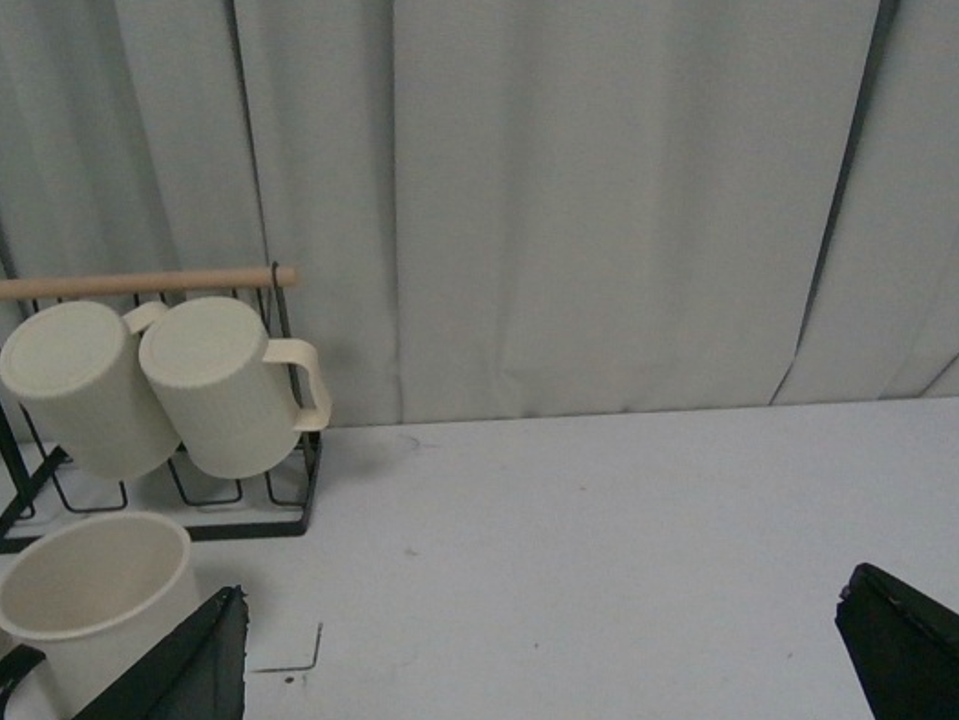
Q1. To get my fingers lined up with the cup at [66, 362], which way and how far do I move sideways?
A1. left by 237 mm

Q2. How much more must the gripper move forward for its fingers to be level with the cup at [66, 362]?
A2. roughly 309 mm

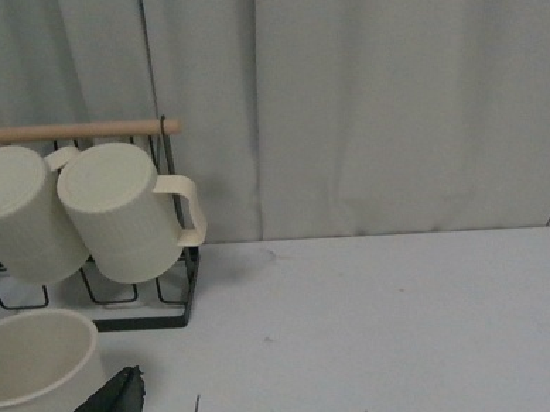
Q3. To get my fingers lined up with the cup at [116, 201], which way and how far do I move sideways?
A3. left by 148 mm

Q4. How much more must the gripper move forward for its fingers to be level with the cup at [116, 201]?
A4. roughly 300 mm

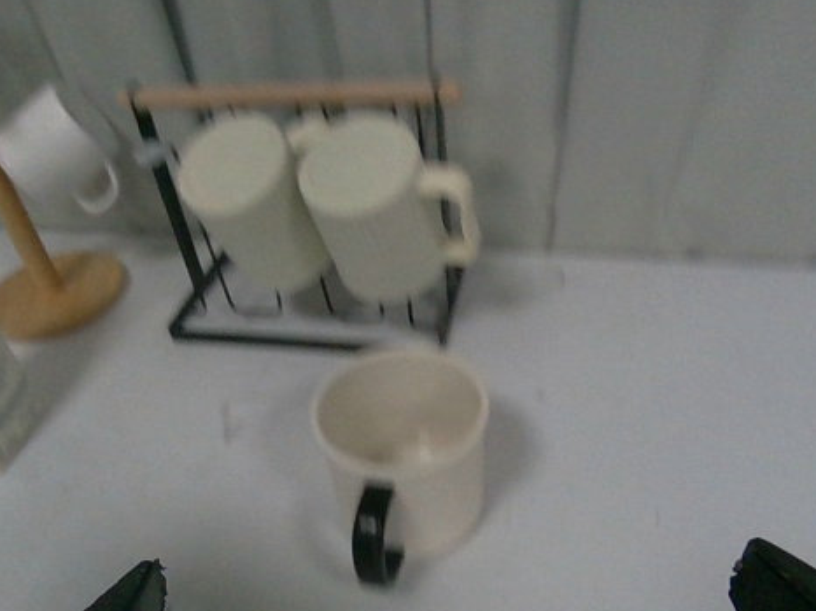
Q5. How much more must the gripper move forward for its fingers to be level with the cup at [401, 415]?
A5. roughly 311 mm

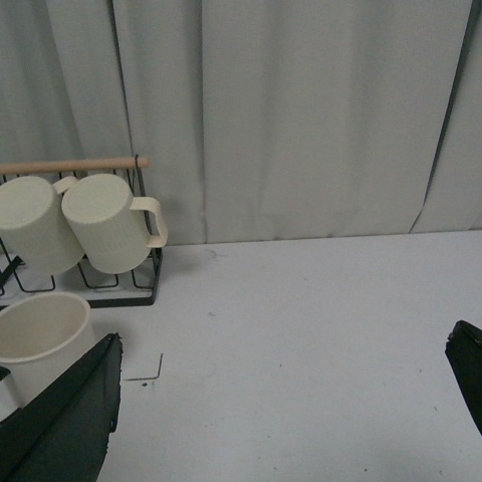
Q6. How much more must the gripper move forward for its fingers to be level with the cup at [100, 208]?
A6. roughly 309 mm

